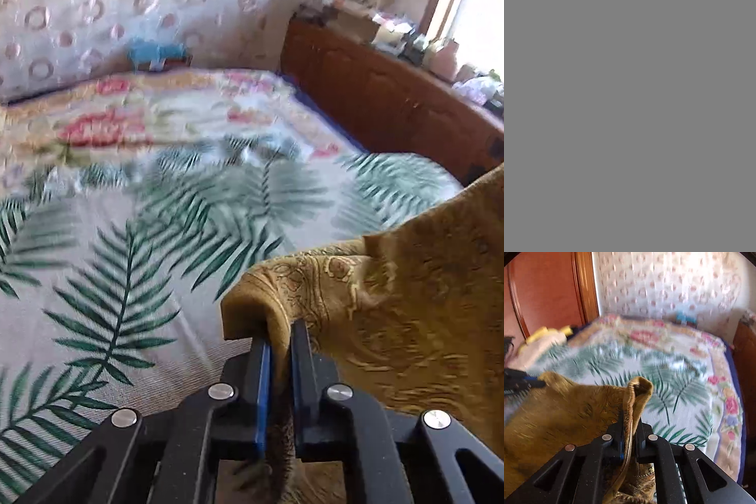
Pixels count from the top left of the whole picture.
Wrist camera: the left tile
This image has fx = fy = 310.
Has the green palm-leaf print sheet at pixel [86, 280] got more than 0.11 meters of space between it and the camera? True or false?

True.

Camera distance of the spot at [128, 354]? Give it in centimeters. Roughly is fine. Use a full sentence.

The spot at [128, 354] lies at roughly 16 centimeters from the camera.

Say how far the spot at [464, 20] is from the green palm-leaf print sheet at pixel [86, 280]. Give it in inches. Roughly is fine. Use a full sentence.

The direct distance between the spot at [464, 20] and the green palm-leaf print sheet at pixel [86, 280] works out to 83 inches.

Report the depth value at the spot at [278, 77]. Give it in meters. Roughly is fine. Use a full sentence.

In camera coordinates, the spot at [278, 77] has a depth of 1.30 meters.

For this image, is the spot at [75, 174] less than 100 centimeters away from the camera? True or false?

True.

